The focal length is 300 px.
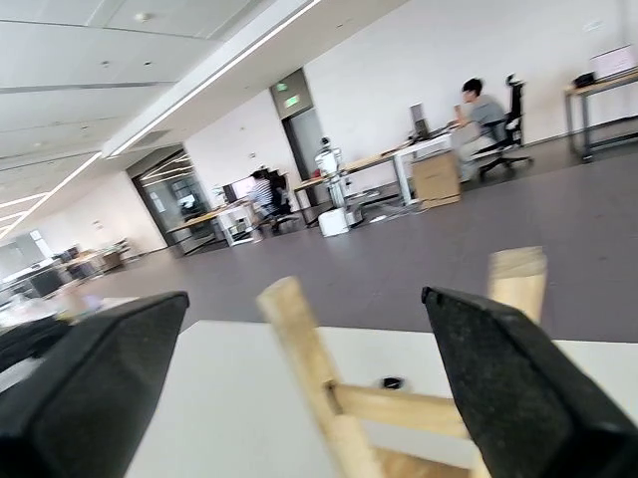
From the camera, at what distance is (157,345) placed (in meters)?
0.082

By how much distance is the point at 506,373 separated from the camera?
6.4cm

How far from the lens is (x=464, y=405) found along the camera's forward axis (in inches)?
3.16

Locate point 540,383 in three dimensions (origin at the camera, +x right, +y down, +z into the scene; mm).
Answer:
(42, 22, 56)

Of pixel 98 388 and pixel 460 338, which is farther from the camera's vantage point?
pixel 460 338

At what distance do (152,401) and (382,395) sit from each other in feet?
0.512

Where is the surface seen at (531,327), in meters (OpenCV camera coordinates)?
(0.047, 0.013, 0.065)

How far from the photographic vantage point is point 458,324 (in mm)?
82

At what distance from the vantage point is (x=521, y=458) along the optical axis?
6.1cm

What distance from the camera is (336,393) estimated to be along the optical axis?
217 mm

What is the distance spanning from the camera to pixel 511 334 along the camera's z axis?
0.063m

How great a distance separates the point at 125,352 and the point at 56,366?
0.52 inches

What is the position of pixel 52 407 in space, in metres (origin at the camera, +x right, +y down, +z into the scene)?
(-0.043, 0.023, 0.049)

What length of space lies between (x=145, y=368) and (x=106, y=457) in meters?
0.020

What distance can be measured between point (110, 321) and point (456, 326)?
8.5 cm

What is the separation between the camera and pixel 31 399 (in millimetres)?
49

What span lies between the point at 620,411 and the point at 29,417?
0.093 metres

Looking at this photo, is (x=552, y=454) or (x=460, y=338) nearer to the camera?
(x=552, y=454)

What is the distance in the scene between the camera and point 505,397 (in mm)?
65

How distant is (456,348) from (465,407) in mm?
15

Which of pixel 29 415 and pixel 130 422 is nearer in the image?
pixel 29 415
